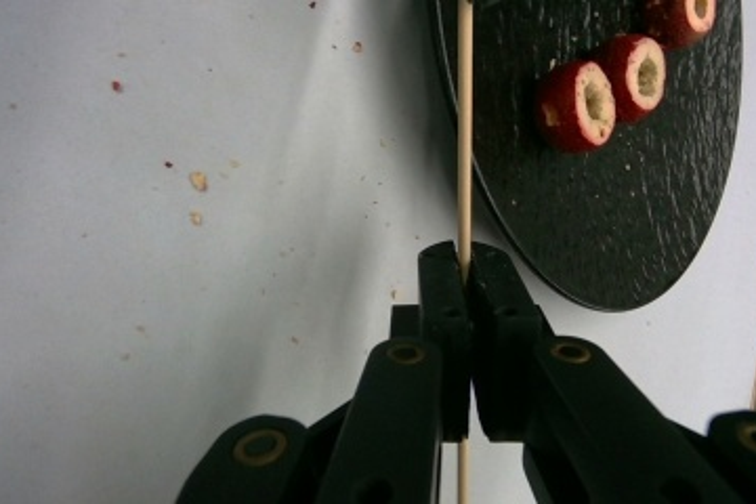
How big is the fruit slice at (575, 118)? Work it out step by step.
Physical size ≈ 2.7 cm
Opposite edges: (575, 61), (575, 150)
Size in the image = 150 - 61 = 89 px
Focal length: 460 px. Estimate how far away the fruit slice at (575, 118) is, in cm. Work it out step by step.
Distance = focal length × physical size / size in the image = 460 × 2.7 / 89 = 14.0 cm
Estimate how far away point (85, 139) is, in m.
0.086
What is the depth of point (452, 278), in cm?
8.8
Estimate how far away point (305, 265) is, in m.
0.117
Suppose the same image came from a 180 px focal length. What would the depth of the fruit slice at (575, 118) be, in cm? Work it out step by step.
Distance = focal length × physical size / size in the image = 180 × 2.7 / 89 = 5.5 cm
